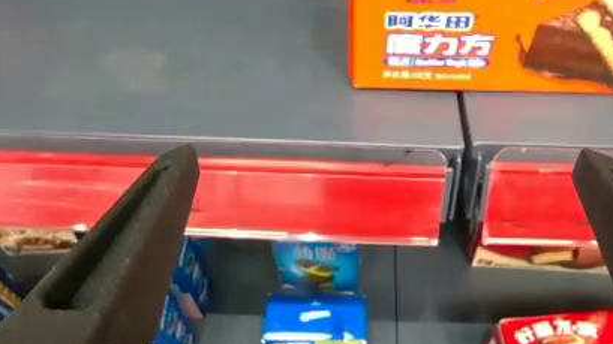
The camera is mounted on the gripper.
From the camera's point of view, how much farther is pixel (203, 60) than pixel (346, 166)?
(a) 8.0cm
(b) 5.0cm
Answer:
b
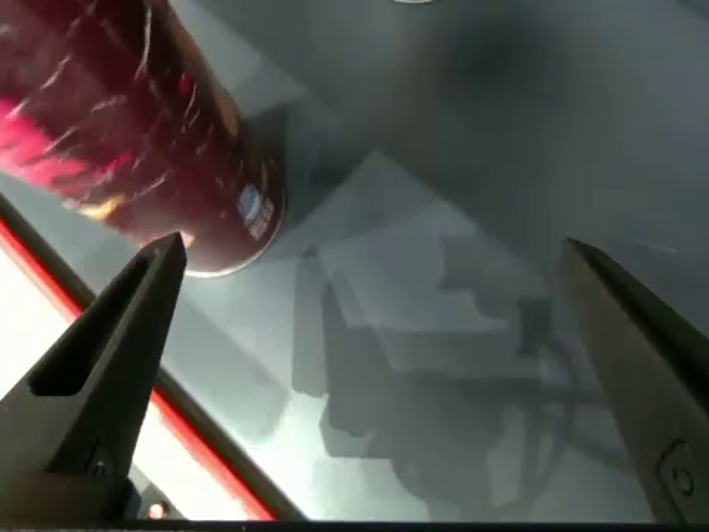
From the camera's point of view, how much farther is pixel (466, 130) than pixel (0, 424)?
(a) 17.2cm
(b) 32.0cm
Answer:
a
